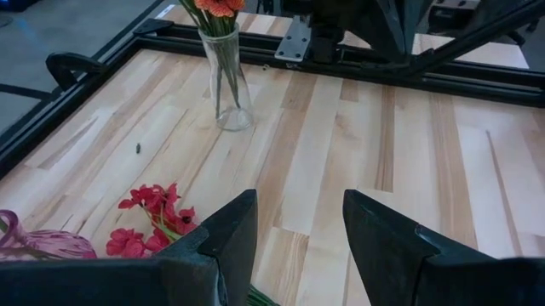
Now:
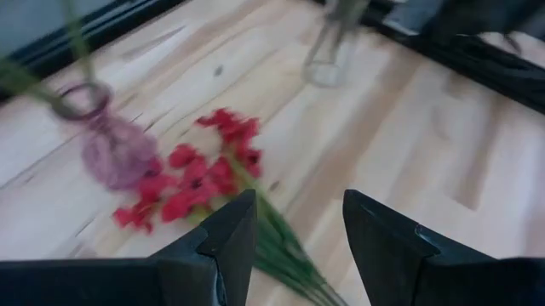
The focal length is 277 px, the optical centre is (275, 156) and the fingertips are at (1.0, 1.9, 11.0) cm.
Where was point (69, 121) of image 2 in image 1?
out of view
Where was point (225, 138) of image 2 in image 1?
[152, 211]
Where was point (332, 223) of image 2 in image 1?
[273, 253]
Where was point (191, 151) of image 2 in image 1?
[128, 233]
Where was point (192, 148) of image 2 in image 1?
[129, 229]
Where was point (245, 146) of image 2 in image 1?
[173, 211]
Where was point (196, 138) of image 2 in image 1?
[129, 220]
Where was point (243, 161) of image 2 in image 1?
[176, 225]
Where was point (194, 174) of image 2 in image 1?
[130, 255]
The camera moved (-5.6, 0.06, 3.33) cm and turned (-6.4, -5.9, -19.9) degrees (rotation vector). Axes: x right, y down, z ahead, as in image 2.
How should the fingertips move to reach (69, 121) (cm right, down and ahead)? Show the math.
In image 1: out of view, so can't triangulate
Estimated depth ~ 18.3 cm
Right of the camera ~ -13.8 cm
Down from the camera ~ -2.3 cm
Offset = (right, down, depth) - fingertips = (-13.8, -2.3, 18.3) - (1.0, 1.9, 11.0) = (-14.8, -4.2, 7.3) cm
If I closed now, would that point be between the fingertips? no
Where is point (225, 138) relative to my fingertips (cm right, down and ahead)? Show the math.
In image 1: (152, 211)
Lens distortion: small
Without the rotation = (152, 211) rotated by (6.4, 5.9, 19.9) degrees = (180, 140)
Parallax in x = 180 - 225 = -45 px
Pixels from centre = 180 - 275 = -95 px
Depth = (focal length * move right - pixels from centre * move ahead) / parallax = (277 * (-5.6) - (-95) * 3.33) / (-45) = (-1551.2 - (-316.35)) / (-45) = -1234.85 / (-45) = 27.4 cm
Right of the camera = (x - centre x) * depth / focal length = (225 - 275) * 27.4 / 277 = -4.9 cm
Down from the camera = (y - centre y) * depth / focal length = (138 - 156) * 27.4 / 277 = -1.8 cm
Offset = (right, down, depth) - fingertips = (-4.9, -1.8, 27.4) - (1.0, 1.9, 11.0) = (-5.9, -3.7, 16.4) cm
If I closed now, would that point be between the fingertips? no
